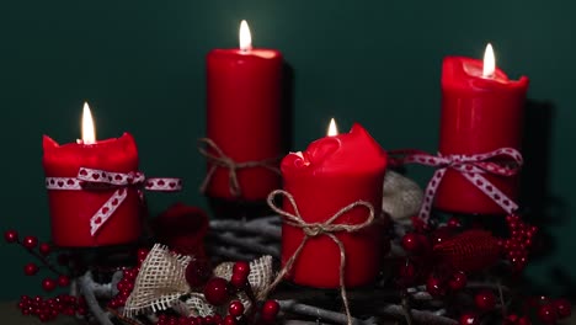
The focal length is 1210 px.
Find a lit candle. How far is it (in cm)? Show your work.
Location: (244, 116)
Opposite edges: (244, 21), (245, 200)
Span in pixels = √((245 − 244)² + (200 − 21)²) = 179 px
True span ≈ 13.5 cm
Depth = focal length × true span ÷ span in pixels = 1210 × 13.5 ÷ 179 = 91.3 cm
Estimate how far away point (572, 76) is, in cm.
93.3
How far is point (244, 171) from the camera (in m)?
0.916
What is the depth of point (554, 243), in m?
0.956
